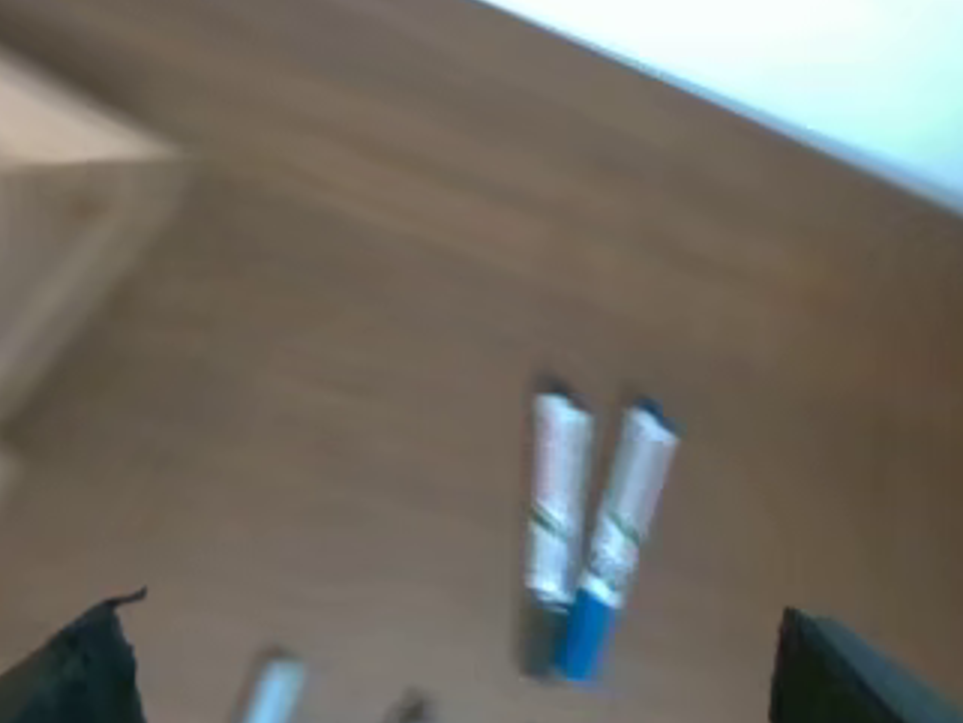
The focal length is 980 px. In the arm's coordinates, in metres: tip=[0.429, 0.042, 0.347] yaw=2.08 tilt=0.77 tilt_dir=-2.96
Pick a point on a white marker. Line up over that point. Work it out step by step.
White marker: at (274, 697)
Where the gripper would land: (217, 612)
Offset right in the image ~ 0.027 m
Offset up in the image ~ -0.034 m
Image right, in the arm's axes = (cos(yaw), sin(yaw)) = (cos(2.08), sin(2.08)) = (-0.487, 0.873)
Image up, in the arm's axes = (-sin(yaw), cos(yaw)) = (-0.873, -0.487)
Move = offset right * image right + offset up * image up = 0.027 * (-0.487, 0.873) + (-0.034) * (-0.873, -0.487) = (0.017, 0.040) m
New position = tip + move = (0.429, 0.042) + (0.017, 0.040) = (0.446, 0.082) m
Length of the move = sqrt(0.017**2 + 0.040**2) = 0.043 m
Lined up before moving (within 0.02 m)? 0.043 >= 0.02, so no
